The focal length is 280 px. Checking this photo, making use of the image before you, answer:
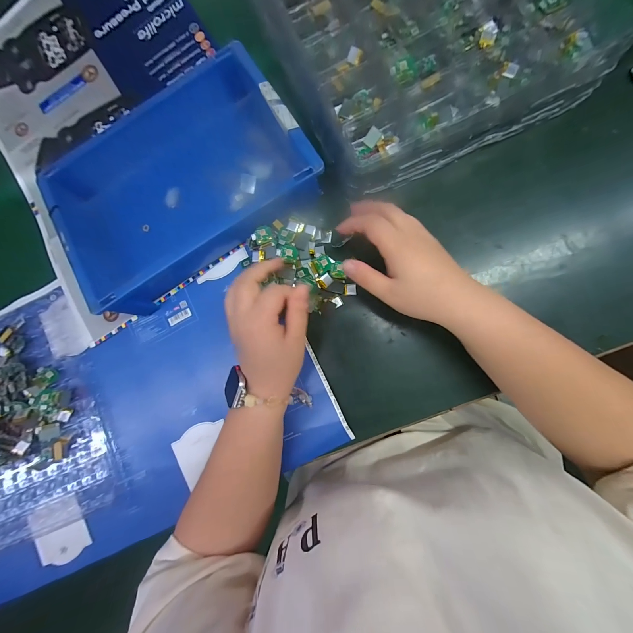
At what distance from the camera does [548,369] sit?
0.245m

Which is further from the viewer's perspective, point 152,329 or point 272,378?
point 152,329

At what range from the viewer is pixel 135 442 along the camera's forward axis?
36.7cm

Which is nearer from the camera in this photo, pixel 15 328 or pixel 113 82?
pixel 15 328

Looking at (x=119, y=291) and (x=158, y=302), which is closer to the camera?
(x=119, y=291)

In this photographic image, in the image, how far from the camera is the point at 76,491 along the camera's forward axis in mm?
357

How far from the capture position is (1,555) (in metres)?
0.361

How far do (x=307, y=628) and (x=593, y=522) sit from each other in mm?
202

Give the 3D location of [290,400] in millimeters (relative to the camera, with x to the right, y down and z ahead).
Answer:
(-28, 88, 291)

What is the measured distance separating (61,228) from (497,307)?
489 millimetres

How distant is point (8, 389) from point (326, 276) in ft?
1.457

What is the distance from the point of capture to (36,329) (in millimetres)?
383

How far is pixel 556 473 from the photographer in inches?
9.62

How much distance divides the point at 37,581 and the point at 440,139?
2.427 feet

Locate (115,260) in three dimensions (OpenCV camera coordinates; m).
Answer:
(-0.245, -0.068, 0.339)

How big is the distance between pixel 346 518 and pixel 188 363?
255 mm

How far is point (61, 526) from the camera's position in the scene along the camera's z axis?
0.358m

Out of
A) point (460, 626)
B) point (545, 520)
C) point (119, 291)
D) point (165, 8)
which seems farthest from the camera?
point (165, 8)

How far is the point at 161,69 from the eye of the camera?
426 millimetres

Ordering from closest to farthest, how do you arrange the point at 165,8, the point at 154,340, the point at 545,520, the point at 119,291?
the point at 545,520, the point at 119,291, the point at 154,340, the point at 165,8

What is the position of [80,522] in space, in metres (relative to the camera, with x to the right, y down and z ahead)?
(-0.308, 0.268, 0.362)

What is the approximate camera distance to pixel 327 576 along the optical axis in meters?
0.183

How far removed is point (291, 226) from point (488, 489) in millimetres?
322
